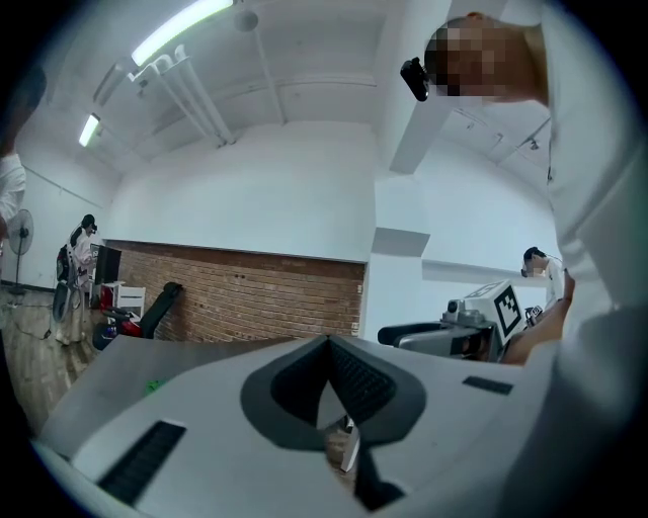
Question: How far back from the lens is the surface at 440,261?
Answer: 108 cm

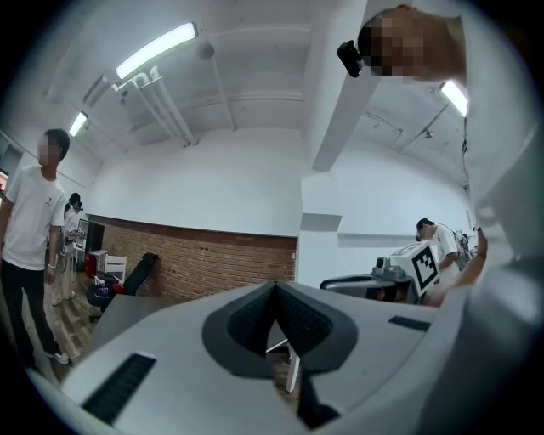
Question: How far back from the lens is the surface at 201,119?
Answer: 161 cm

